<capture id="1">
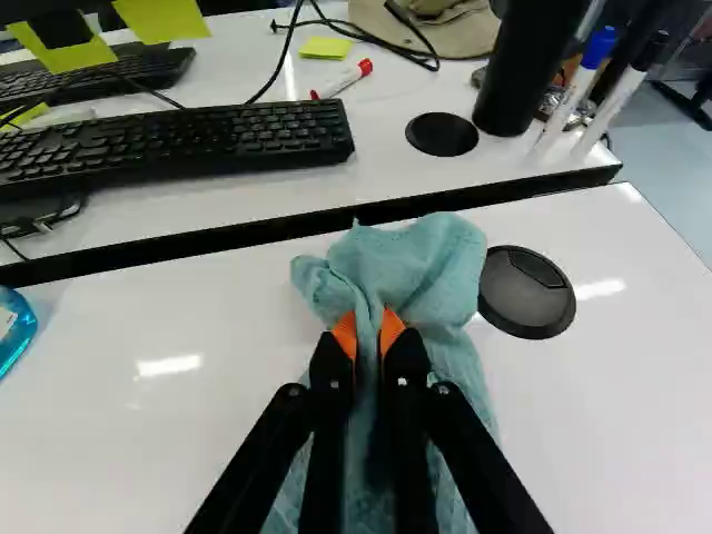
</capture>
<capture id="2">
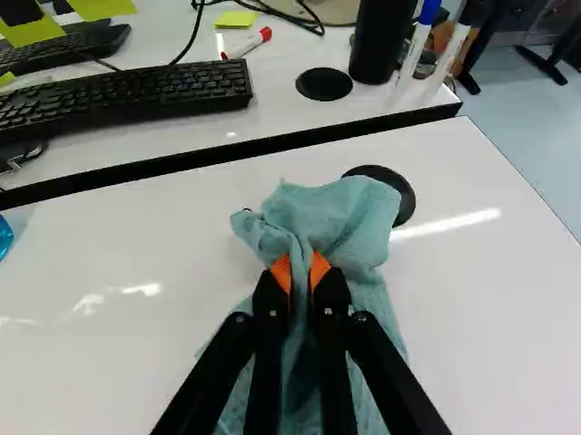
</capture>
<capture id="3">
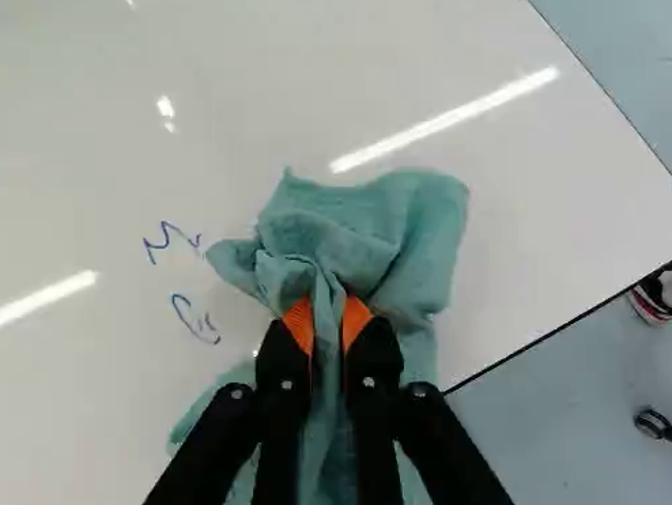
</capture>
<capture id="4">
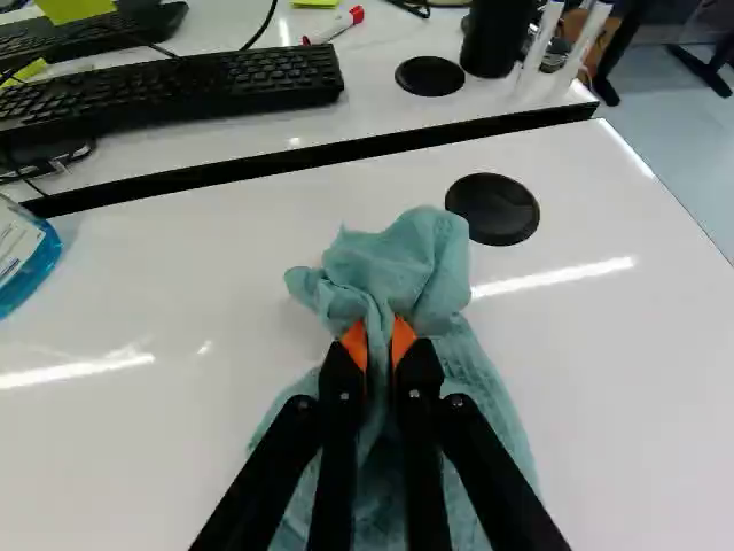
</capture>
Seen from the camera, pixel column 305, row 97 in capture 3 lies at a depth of two hundred fifty millimetres.
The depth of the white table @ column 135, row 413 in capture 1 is one hundred eighty-one millimetres.
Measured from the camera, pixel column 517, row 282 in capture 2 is two hundred four millimetres away.
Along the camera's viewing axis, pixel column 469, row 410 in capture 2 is one hundred fifty-nine millimetres out.
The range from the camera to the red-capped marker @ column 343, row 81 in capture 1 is three hundred seventy-nine millimetres.
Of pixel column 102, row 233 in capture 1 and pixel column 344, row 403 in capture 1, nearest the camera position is pixel column 344, row 403 in capture 1.
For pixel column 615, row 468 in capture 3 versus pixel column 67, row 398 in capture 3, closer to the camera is pixel column 67, row 398 in capture 3.
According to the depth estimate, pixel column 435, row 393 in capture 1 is one hundred twenty-five millimetres from the camera.
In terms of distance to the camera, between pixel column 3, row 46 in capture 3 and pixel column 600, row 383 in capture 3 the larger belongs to pixel column 600, row 383 in capture 3.
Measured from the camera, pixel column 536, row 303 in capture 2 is one hundred ninety-five millimetres away.
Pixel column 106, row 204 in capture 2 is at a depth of two hundred forty-eight millimetres.
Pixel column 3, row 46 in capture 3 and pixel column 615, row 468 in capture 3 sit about one thousand four hundred thirty-four millimetres from each other.
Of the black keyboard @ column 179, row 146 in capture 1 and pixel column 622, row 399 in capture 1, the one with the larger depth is the black keyboard @ column 179, row 146 in capture 1.
